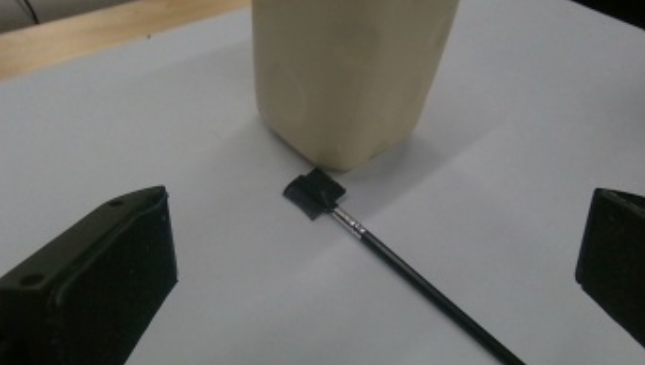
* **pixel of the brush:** (440, 307)
